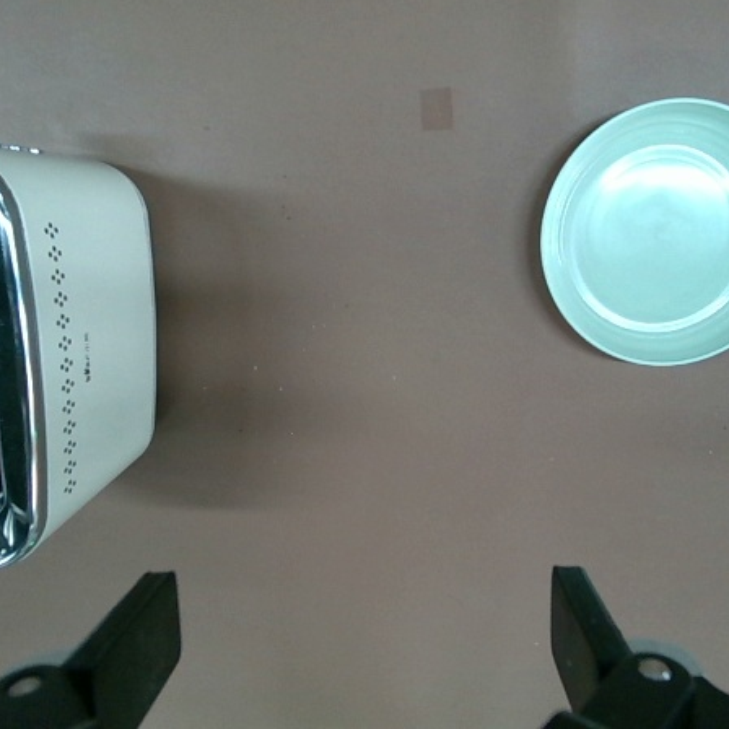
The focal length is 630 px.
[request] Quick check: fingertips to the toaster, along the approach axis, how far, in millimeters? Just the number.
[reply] 174
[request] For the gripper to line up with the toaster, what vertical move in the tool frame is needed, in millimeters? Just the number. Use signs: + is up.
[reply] 86
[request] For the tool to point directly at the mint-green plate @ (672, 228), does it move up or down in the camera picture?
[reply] up
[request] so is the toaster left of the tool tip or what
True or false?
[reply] True.
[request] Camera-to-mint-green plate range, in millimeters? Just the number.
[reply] 487
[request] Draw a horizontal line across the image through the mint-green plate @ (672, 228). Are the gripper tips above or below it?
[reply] Below.
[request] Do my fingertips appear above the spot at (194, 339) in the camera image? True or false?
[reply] False.
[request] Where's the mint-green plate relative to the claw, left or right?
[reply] right
